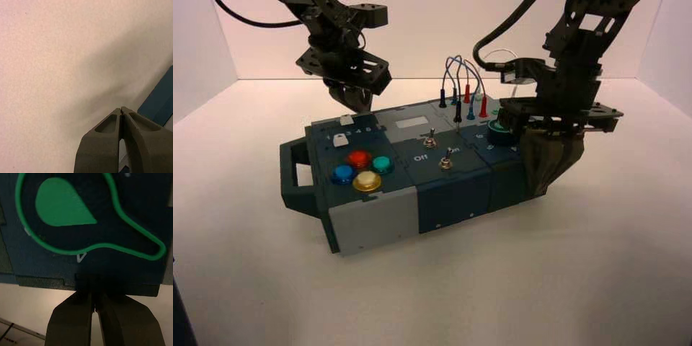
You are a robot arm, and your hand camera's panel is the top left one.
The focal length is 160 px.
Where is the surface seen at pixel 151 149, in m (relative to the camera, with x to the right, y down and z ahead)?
(0.030, 0.029, 0.069)

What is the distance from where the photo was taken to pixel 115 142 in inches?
3.08

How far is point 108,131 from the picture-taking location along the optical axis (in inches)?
3.60

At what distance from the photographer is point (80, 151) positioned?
0.072 metres

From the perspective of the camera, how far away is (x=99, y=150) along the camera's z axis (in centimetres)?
7.2

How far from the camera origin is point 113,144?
2.98 inches

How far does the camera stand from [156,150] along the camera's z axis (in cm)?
6.8

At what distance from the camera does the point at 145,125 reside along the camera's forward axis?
0.096 meters

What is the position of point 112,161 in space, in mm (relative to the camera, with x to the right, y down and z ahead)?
(12, 33, 67)

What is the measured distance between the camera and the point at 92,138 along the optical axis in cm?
8.2

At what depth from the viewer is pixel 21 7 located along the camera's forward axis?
0.718ft
